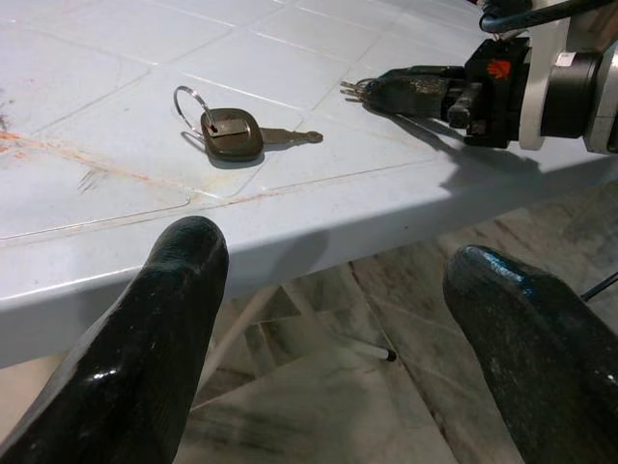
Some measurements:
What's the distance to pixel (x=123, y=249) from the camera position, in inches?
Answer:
The depth is 6.4 in.
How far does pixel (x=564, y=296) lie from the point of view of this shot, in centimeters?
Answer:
Close to 7.0 cm.
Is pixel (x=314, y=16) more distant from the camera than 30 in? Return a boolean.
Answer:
False
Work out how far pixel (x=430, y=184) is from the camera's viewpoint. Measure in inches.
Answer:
Looks like 9.4 in.
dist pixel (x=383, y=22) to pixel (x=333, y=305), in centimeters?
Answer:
Just about 70.4 cm.
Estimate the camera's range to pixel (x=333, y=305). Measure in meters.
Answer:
The depth is 1.005 m.
